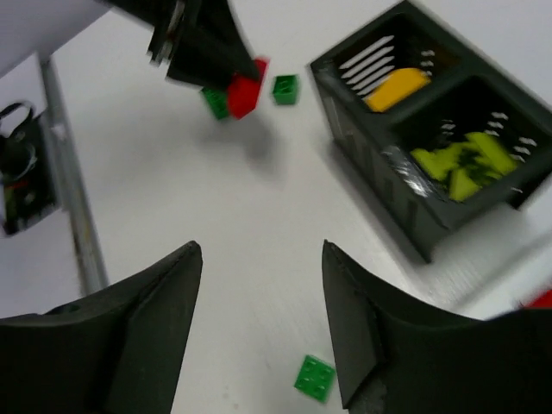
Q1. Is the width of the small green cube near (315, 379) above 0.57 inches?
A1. yes

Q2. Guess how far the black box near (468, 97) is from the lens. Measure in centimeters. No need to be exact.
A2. 27 centimeters

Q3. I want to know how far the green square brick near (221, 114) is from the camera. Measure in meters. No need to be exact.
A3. 0.48 meters

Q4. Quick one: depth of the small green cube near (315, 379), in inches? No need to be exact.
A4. 12 inches

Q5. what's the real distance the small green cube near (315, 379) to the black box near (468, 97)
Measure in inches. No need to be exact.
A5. 11 inches

